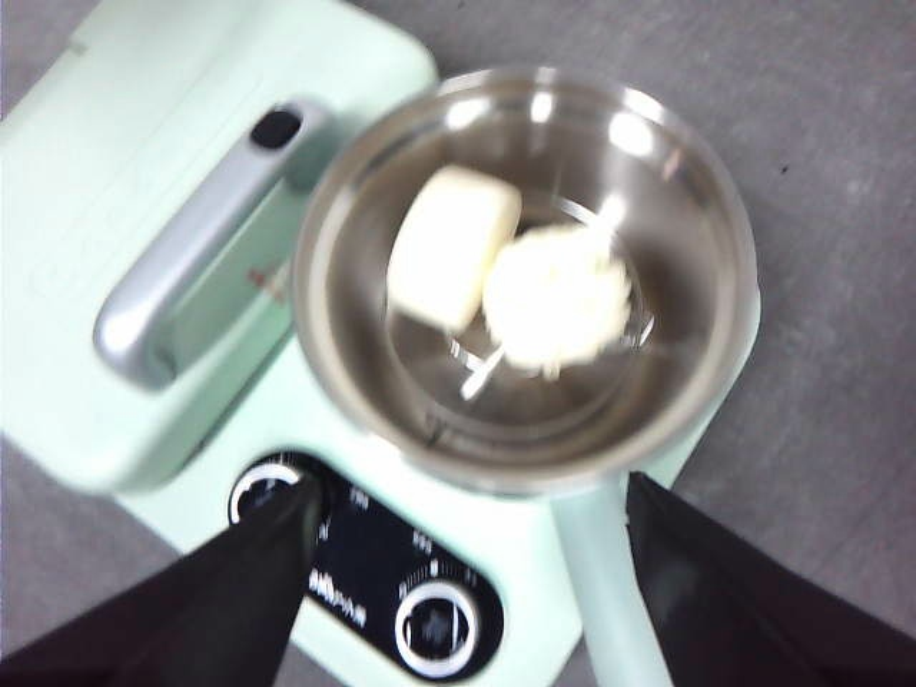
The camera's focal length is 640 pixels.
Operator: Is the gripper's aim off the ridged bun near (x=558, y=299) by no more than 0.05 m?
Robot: Yes.
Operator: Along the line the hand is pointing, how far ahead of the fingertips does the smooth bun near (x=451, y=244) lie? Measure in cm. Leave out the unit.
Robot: 12.8
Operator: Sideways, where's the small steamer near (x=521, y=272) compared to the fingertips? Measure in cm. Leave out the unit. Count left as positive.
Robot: -1.8
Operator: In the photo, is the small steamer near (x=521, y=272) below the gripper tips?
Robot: No.
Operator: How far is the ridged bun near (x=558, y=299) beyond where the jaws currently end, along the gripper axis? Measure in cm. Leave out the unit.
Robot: 11.2
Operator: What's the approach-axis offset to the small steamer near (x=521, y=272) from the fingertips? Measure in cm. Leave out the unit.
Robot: 11.8
